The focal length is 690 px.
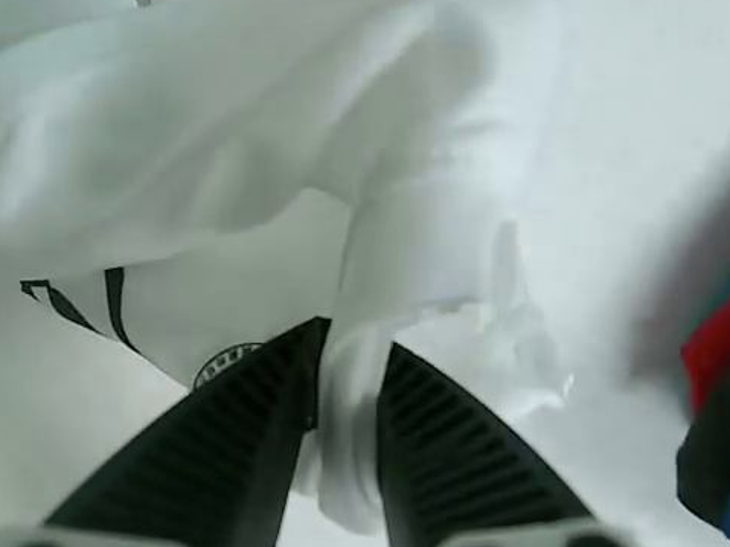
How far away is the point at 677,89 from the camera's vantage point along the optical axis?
23.1 centimetres

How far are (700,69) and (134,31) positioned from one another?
0.18 metres

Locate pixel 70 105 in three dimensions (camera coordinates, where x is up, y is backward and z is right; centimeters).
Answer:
(5.0, -20.5, -8.7)

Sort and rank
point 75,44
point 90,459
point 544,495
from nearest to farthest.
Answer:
point 544,495 < point 75,44 < point 90,459

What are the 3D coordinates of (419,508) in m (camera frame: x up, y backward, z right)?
(-0.030, -0.090, 0.007)

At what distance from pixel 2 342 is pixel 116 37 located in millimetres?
120

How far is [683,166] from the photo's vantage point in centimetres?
23.8

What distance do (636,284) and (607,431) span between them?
0.196 ft

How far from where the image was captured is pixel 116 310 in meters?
0.22

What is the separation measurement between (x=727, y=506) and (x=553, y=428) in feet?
0.22

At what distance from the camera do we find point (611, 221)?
24.3 cm

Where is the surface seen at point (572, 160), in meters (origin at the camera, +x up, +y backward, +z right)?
(0.039, -0.237, 0.072)

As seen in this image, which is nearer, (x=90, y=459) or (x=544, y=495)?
(x=544, y=495)

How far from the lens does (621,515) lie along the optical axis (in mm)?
277

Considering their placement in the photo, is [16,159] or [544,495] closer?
[544,495]

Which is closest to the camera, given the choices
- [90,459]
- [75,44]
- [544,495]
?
[544,495]

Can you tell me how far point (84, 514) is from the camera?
0.276 ft

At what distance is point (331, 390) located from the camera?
0.432ft

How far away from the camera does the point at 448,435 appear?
0.10 m

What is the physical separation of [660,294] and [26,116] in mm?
220

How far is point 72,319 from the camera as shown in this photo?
240 mm

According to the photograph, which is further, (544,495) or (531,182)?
(531,182)

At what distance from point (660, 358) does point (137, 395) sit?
0.640 ft
